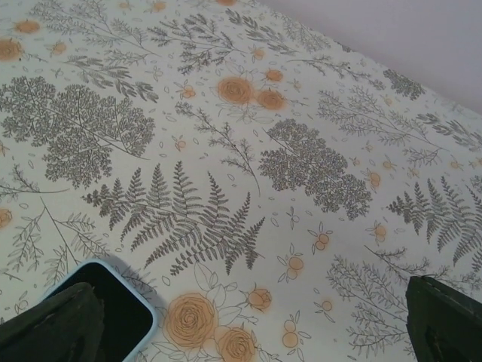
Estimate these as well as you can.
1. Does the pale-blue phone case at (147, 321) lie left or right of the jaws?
left
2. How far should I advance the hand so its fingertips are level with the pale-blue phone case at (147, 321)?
about 3.7 inches
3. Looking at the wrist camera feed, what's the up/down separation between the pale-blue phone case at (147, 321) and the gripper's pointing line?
4.6 inches down
